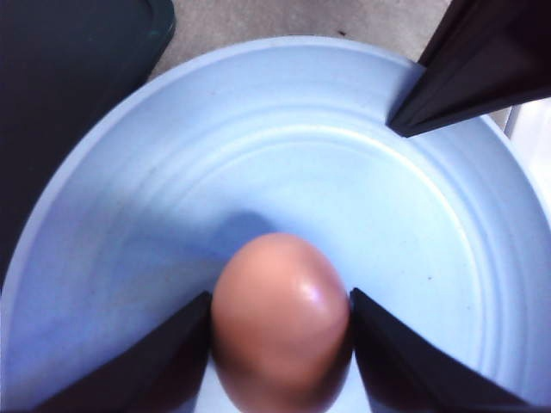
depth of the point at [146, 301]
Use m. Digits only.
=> 0.147
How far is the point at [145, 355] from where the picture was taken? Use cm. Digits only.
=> 8.4
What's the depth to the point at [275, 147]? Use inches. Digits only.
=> 6.5
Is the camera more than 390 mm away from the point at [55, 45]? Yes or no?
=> No
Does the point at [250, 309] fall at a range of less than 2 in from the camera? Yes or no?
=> No
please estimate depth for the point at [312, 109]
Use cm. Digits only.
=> 16.1
